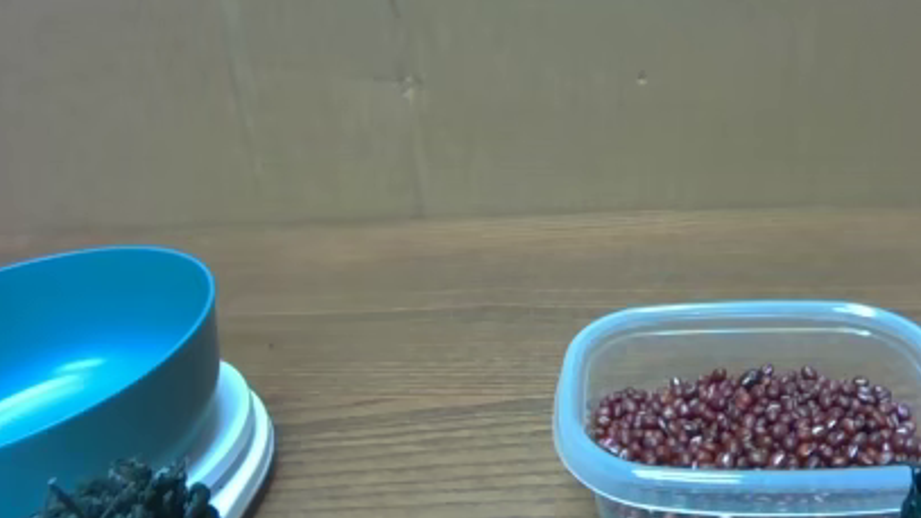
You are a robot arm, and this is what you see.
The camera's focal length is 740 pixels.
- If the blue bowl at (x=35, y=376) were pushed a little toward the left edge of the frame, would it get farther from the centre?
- yes
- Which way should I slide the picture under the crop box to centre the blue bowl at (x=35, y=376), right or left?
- right
